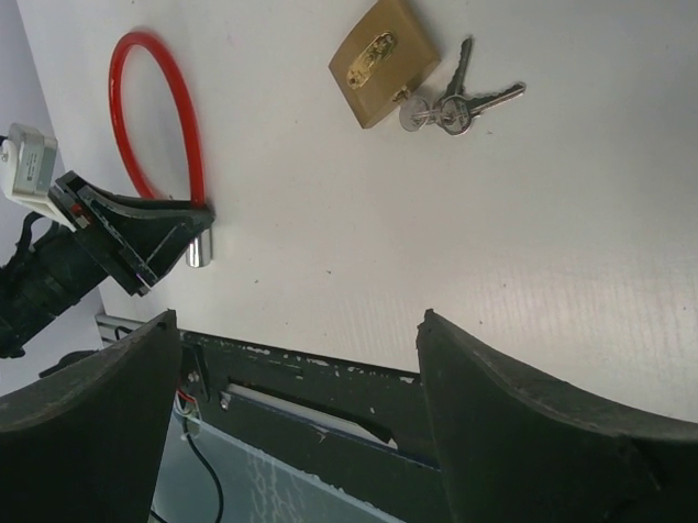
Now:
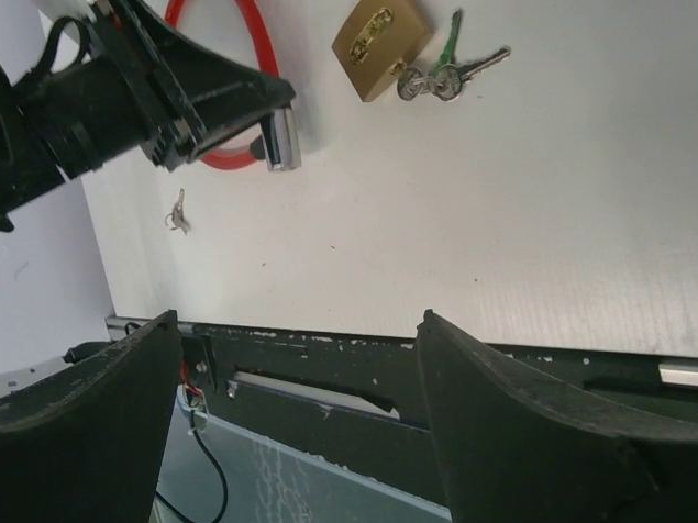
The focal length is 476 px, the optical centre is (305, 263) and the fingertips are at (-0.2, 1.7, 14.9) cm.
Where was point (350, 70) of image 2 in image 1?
[348, 94]
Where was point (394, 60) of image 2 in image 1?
[397, 88]
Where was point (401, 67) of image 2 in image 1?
[405, 95]
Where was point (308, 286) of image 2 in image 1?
[303, 308]
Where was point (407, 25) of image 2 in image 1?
[411, 51]
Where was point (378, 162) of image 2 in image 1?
[378, 191]
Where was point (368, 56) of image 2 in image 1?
[369, 81]
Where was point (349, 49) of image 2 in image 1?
[347, 72]
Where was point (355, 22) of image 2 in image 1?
[355, 41]
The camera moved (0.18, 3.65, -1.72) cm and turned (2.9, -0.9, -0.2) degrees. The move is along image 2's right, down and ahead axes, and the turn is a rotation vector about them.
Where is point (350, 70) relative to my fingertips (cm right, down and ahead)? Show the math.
In image 1: (348, 94)
Lens distortion: small
With the camera's turn undone = (348, 94) rotated by (-2.9, 0.9, 0.2) degrees = (355, 121)
Disparity in y = 121 − 70 = 51 px
Pixels from centre = 121 − 263 = -142 px
Depth = (focal length × move down − pixels from centre × move ahead) / disparity = (476 × 3.65 − (-142) × (-1.72)) / 51 = (1737.4 − 244.24) / 51 = 1493.16 / 51 = 29.3 cm
Right of the camera = (x − centre x) × depth / focal length = (350 − 305) × 29.3 / 476 = 2.8 cm
Down from the camera = (y − centre y) × depth / focal length = (70 − 263) × 29.3 / 476 = -11.9 cm
Offset = (right, down, depth) − fingertips = (2.8, -11.9, 29.3) − (-0.2, 1.7, 14.9) = (3.0, -13.6, 14.4) cm
Would the fingertips close on that exact spot? no
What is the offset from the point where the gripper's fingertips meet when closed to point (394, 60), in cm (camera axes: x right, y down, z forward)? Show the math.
In image 1: (397, 88)
Lens distortion: small
With the camera's turn undone = (397, 88) rotated by (-2.9, 0.9, 0.2) degrees = (404, 115)
Disparity in y = 115 − 60 = 55 px
Pixels from centre = 115 − 263 = -148 px
Depth = (focal length × move down − pixels from centre × move ahead) / disparity = (476 × 3.65 − (-148) × (-1.72)) / 55 = (1737.4 − 254.56) / 55 = 1482.84 / 55 = 27.0 cm
Right of the camera = (x − centre x) × depth / focal length = (394 − 305) × 27.0 / 476 = 5.0 cm
Down from the camera = (y − centre y) × depth / focal length = (60 − 263) × 27.0 / 476 = -11.5 cm
Offset = (right, down, depth) − fingertips = (5.0, -11.5, 27.0) − (-0.2, 1.7, 14.9) = (5.2, -13.2, 12.1) cm
Would the fingertips close on that exact spot? no
